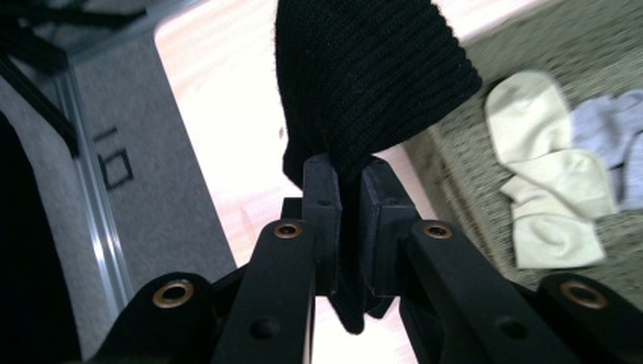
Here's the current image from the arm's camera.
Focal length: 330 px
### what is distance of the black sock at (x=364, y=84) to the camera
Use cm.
9.7 cm

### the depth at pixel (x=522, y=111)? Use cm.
34.8 cm

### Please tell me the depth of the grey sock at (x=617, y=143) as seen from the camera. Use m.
0.315 m

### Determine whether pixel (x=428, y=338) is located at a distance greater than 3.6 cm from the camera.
yes

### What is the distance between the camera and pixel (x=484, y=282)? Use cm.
6.0 cm

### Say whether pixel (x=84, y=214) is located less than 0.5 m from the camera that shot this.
no

